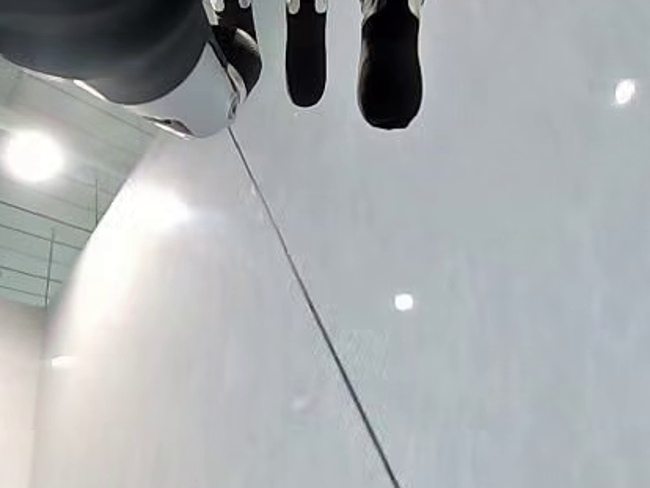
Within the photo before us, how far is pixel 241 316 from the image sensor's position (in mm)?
521

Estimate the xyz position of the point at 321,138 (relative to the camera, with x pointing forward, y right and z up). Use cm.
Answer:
(51.0, -0.5, 10.9)

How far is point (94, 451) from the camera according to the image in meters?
0.716

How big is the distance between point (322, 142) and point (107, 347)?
557 mm

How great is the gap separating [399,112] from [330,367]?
319 mm

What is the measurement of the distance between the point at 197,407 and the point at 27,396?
69.0 centimetres

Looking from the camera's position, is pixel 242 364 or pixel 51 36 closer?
pixel 51 36

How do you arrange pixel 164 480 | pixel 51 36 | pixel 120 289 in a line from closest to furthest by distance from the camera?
pixel 51 36 < pixel 164 480 < pixel 120 289

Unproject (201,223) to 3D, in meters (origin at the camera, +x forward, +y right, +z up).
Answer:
(0.670, -0.172, 0.028)

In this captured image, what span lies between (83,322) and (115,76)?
1054mm

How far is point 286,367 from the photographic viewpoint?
44.4cm

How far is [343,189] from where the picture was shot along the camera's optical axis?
458 millimetres

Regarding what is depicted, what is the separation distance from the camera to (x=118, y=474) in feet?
2.043

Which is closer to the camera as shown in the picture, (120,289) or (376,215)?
(376,215)

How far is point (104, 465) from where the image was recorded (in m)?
0.671

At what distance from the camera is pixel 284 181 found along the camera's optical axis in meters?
0.538

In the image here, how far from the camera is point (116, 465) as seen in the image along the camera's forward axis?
0.636 meters

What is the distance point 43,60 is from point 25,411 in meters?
1.136

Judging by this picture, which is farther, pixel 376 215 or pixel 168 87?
pixel 376 215

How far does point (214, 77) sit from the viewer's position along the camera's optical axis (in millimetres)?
83

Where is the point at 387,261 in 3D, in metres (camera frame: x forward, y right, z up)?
(0.392, 0.046, -0.013)

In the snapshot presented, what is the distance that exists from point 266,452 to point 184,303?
261 millimetres

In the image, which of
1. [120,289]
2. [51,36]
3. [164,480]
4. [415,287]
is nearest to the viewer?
[51,36]
